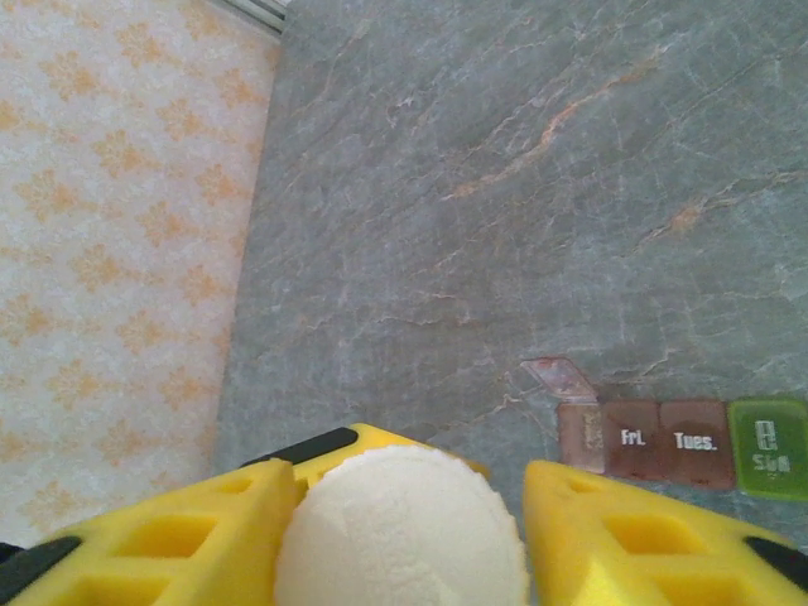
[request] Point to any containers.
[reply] (682, 442)
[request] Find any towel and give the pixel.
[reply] This photo doesn't show any towel.
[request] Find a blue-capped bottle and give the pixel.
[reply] I can't find the blue-capped bottle in this picture.
